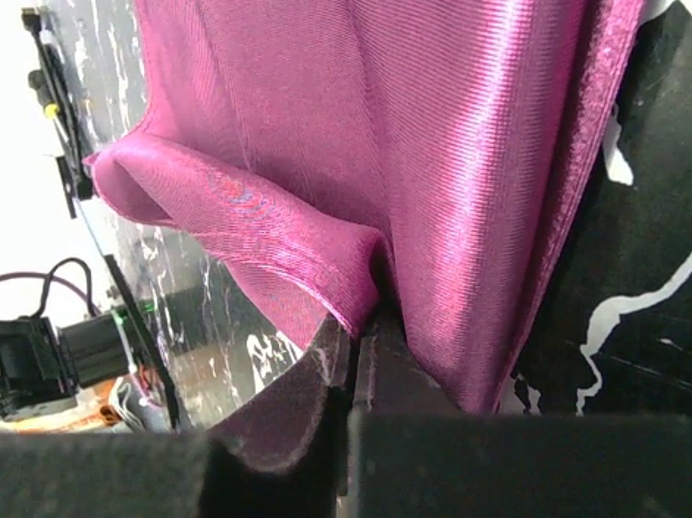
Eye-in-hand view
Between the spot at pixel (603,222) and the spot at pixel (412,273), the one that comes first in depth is the spot at pixel (603,222).
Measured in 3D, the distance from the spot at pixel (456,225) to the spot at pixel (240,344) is 213 millimetres.
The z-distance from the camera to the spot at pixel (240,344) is 299 millimetres.
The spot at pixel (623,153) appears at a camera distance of 84 millimetres.
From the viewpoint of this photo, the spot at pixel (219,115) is 216 millimetres away.
